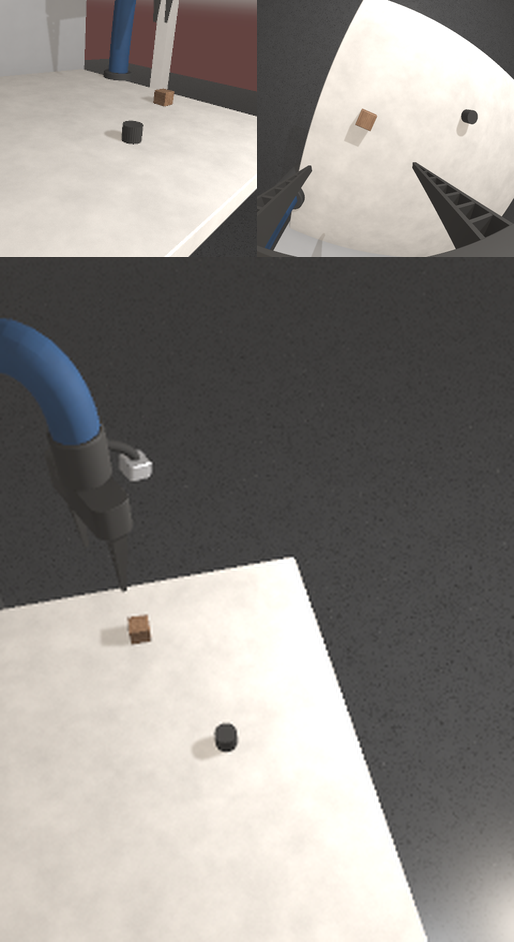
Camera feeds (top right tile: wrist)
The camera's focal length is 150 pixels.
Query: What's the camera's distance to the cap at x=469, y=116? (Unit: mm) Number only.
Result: 325
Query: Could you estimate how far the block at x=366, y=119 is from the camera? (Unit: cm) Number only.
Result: 29.4
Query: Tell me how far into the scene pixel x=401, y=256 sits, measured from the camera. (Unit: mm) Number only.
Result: 434
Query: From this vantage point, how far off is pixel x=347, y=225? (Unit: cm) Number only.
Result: 37.6
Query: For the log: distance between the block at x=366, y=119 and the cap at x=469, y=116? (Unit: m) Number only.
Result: 0.236
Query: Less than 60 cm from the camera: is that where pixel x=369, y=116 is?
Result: Yes.
